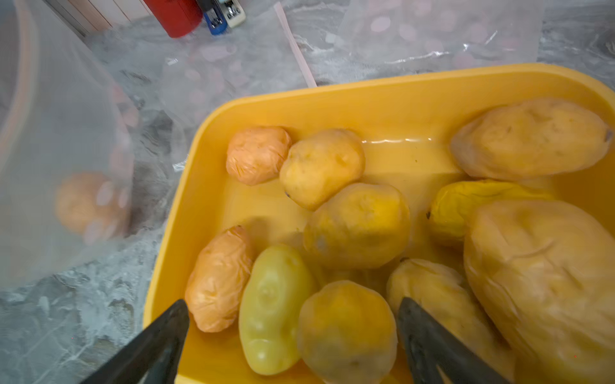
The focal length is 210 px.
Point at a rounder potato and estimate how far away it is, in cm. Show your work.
Pixel: (325, 162)
Edges: (285, 190), (359, 138)
Size in pixels = sqrt((359 - 285)^2 + (190 - 138)^2) = 90 px
Physical size: about 8.9 cm
Distance = focal length * physical size / size in pixels = 210 * 8.9 / 90 = 20.8 cm
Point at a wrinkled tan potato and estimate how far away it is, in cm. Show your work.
Pixel: (537, 138)
Edges: (525, 101), (537, 176)
Size in pixels = sqrt((537 - 525)^2 + (176 - 101)^2) = 76 px
Physical size: about 5.4 cm
Distance = focal length * physical size / size in pixels = 210 * 5.4 / 76 = 14.9 cm
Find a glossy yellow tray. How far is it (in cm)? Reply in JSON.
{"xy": [406, 114], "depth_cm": 22.9}
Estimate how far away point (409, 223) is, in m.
0.179
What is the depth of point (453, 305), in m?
0.146
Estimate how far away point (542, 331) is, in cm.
10.4
